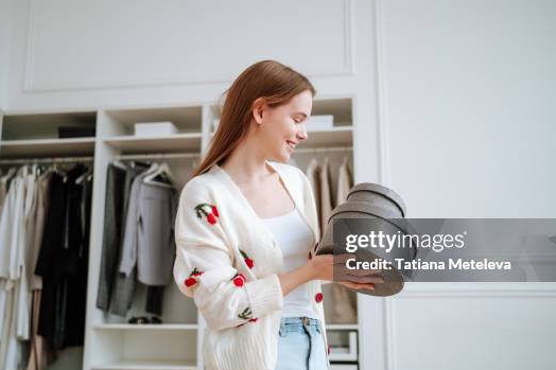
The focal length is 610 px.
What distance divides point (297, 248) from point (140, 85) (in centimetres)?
269

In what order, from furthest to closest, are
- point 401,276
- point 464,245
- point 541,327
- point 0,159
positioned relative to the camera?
point 0,159, point 541,327, point 464,245, point 401,276

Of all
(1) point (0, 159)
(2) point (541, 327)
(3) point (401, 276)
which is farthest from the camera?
(1) point (0, 159)

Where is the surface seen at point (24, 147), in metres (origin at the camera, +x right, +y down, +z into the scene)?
(-1.61, -0.24, 3.87)

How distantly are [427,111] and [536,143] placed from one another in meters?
0.62

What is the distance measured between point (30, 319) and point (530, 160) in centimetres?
299

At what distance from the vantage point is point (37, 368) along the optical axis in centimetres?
352

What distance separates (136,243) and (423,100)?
185 centimetres

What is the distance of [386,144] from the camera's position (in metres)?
3.45

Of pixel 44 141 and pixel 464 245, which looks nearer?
pixel 464 245

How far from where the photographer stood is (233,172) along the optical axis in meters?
1.38

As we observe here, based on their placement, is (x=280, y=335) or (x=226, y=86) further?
(x=226, y=86)

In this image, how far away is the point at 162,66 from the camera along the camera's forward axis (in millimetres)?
3779

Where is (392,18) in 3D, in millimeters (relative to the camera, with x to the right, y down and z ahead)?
(682, -996, 3637)

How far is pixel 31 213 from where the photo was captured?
3.68 m

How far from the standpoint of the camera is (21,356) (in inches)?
143

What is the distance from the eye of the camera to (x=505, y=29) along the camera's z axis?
352 centimetres

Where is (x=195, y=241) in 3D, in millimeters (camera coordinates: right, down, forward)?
(-167, 114, 1240)

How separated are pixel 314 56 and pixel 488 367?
198 centimetres

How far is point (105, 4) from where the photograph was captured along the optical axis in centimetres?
395

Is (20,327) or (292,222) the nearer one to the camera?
(292,222)

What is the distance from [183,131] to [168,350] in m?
1.42

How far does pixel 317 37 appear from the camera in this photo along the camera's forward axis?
366 centimetres
